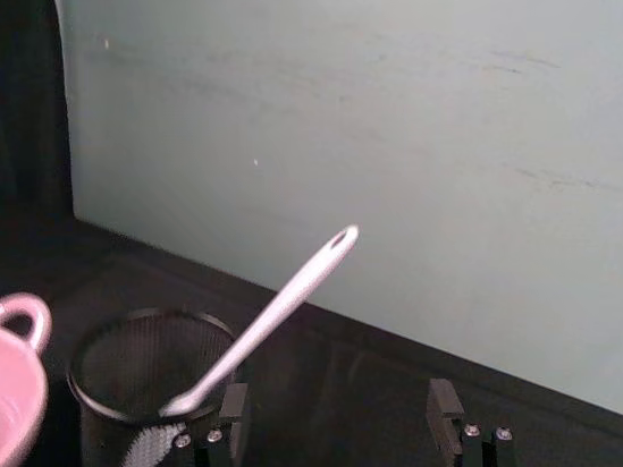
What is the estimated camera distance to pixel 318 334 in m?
0.438

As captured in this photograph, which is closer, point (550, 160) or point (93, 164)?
point (550, 160)

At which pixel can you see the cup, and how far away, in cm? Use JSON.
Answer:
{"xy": [140, 389], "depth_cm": 27.8}

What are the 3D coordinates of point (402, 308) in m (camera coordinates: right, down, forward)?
(0.159, 0.132, 0.786)

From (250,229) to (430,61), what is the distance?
420 millimetres

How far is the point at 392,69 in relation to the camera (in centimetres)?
65.7

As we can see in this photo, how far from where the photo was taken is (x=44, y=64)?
31.35 inches

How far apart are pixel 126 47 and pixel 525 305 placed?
81.2cm

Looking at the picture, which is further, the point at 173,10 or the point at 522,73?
the point at 173,10

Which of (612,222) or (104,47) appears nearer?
(612,222)

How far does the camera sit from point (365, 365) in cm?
41.2

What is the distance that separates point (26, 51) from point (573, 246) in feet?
3.168

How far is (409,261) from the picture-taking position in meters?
0.751

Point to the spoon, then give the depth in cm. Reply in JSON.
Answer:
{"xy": [281, 304], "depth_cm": 23.7}

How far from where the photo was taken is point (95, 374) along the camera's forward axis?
0.799ft

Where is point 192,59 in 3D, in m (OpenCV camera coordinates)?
(-0.203, -0.297, 0.756)

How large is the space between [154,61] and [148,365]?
0.657 m

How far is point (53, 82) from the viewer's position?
81.1cm

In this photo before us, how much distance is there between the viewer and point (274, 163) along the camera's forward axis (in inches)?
30.36
